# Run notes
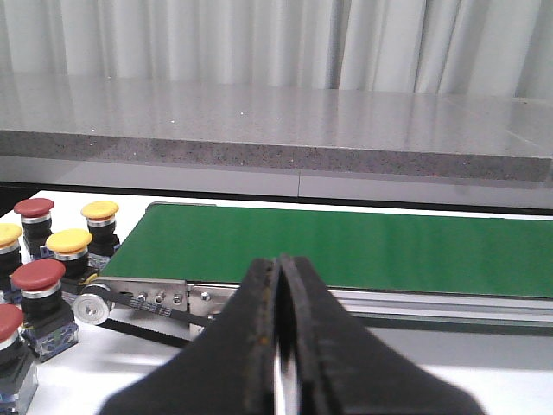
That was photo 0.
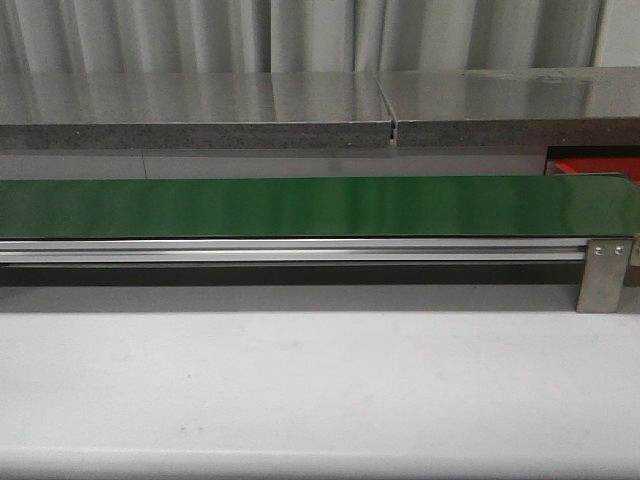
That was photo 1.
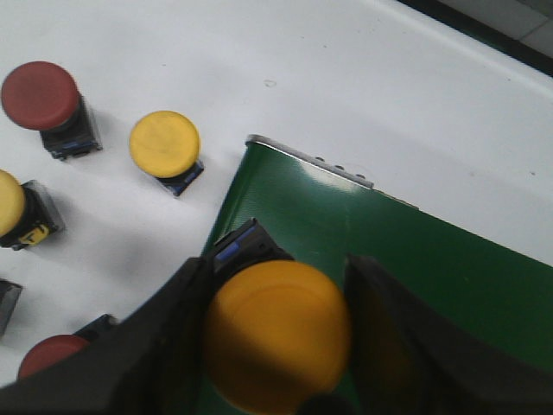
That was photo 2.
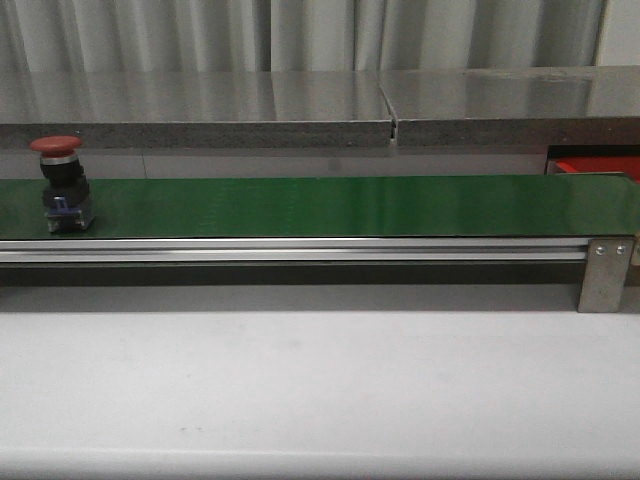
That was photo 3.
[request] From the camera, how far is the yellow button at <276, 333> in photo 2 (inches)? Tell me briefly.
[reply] Estimated at 4.0 inches.
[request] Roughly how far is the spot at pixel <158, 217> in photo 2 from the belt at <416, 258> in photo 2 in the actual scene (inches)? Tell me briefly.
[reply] About 6.9 inches apart.
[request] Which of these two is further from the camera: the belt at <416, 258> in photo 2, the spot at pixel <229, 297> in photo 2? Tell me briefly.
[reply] That's the belt at <416, 258> in photo 2.
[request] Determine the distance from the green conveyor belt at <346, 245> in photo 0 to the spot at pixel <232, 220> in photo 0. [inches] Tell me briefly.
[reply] approx 4.9 inches
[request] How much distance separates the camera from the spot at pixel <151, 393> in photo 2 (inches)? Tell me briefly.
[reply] About 3.0 inches.
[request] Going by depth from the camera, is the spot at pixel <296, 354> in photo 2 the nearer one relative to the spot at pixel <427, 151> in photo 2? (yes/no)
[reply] Yes.
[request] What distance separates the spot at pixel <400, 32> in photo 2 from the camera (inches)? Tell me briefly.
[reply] Looks like 14.2 inches.
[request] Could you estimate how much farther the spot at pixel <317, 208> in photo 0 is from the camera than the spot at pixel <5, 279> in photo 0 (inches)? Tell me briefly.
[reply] Approximately 10.1 inches.
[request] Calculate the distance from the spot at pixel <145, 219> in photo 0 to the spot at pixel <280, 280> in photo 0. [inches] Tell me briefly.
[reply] Roughly 14.3 inches.
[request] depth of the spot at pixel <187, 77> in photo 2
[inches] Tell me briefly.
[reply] Close to 12.7 inches.
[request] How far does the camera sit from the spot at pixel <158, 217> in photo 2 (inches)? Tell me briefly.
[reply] Looks like 11.8 inches.
